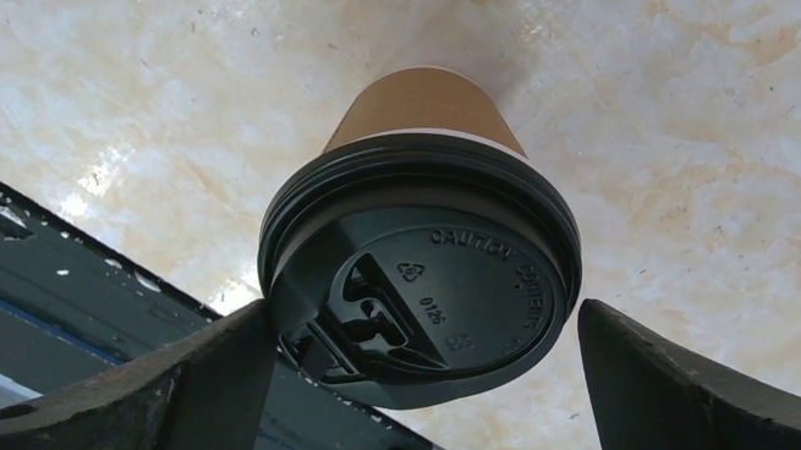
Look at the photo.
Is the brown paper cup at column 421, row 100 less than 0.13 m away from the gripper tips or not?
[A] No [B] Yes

[B]

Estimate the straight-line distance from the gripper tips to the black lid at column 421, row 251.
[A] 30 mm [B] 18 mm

[A]

